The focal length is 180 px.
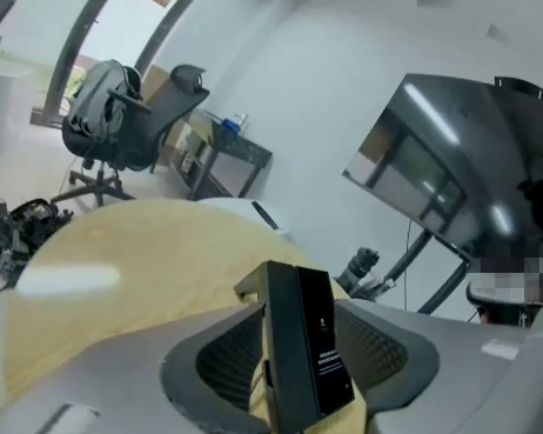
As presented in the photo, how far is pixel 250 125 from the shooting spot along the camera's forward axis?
4.691ft

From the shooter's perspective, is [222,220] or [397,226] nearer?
[222,220]

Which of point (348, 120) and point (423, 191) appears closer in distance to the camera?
point (423, 191)

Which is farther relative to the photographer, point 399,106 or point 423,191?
point 399,106

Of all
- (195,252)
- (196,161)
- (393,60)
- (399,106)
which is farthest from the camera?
(196,161)

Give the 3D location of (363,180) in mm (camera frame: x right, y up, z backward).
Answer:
(415, 164, -723)

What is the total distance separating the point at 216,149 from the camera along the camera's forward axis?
1001 millimetres

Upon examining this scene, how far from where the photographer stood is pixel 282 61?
125.5 centimetres

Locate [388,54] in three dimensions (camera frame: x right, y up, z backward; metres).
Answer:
(0.772, 1.121, -0.777)

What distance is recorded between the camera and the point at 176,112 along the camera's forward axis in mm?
885

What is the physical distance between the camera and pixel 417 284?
2.420 ft

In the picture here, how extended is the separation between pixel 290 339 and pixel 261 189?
4.108 ft

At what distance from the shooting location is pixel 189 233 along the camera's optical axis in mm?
310

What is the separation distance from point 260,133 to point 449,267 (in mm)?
1575

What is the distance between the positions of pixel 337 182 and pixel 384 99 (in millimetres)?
625

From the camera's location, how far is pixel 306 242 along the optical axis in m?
1.160

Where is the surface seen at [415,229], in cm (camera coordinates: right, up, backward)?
(72.8, -7.6, -73.2)

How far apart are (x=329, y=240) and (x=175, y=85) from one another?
142.0 cm

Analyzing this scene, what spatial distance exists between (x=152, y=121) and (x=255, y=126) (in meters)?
0.803

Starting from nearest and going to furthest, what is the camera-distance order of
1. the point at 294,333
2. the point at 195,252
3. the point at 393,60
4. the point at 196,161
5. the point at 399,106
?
the point at 294,333, the point at 195,252, the point at 399,106, the point at 393,60, the point at 196,161

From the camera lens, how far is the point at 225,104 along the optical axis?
163.9cm

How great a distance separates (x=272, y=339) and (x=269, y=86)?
1719 millimetres

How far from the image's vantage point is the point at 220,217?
0.413 metres
